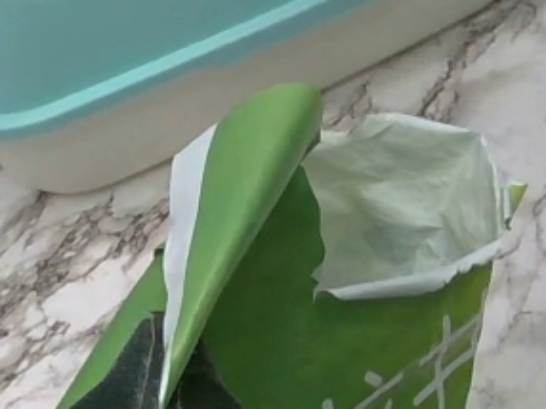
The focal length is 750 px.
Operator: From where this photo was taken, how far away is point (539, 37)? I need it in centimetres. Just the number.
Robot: 55
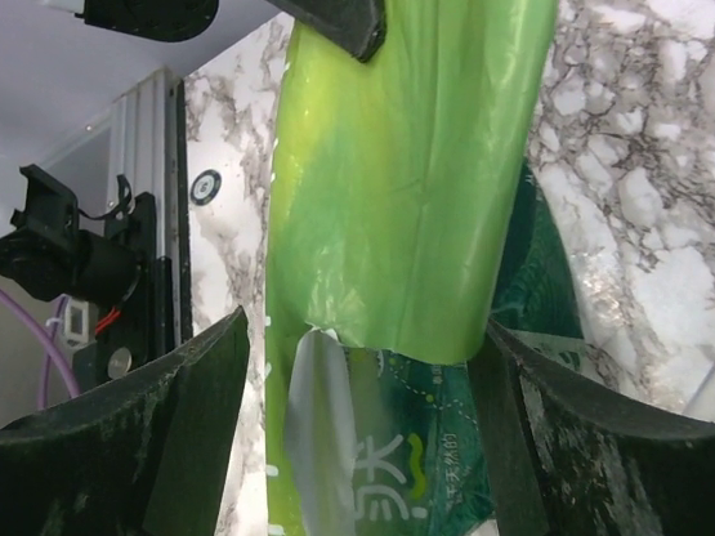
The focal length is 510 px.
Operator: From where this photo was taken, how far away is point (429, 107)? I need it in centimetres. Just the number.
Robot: 12
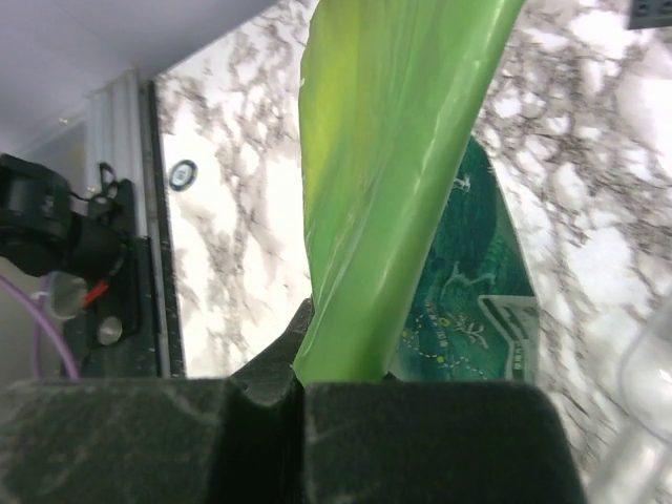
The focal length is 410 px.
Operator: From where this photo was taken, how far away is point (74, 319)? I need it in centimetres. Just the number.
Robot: 46
